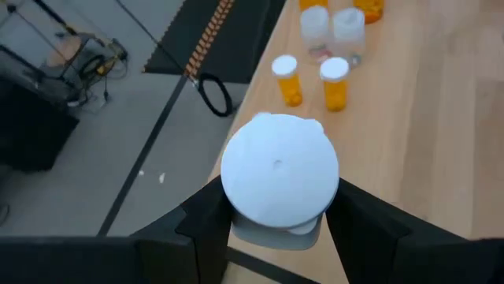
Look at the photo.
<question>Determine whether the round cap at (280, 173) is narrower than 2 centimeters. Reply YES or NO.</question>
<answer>NO</answer>
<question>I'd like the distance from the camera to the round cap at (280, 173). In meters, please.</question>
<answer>It's about 0.081 meters away.</answer>
